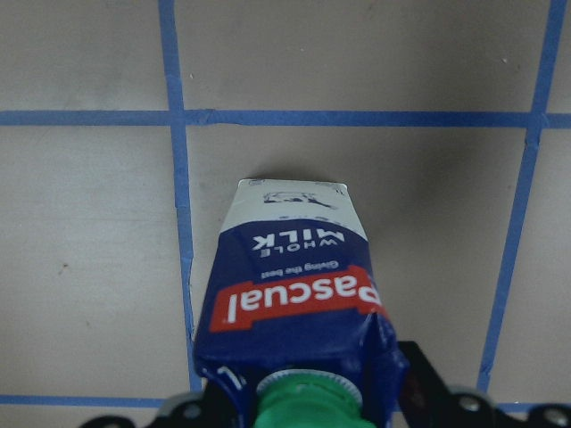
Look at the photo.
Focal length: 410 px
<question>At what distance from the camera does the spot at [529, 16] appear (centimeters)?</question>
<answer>25.1</answer>
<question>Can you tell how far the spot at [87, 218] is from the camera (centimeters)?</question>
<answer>29.7</answer>
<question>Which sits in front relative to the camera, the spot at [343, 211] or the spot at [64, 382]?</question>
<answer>spot at [343, 211]</answer>
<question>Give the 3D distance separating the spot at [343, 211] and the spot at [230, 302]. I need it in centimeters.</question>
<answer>9.4</answer>
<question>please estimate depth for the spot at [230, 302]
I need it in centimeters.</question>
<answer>13.5</answer>
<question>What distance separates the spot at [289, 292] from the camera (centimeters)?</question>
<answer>13.4</answer>
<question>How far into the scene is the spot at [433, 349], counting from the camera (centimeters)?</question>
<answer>33.3</answer>
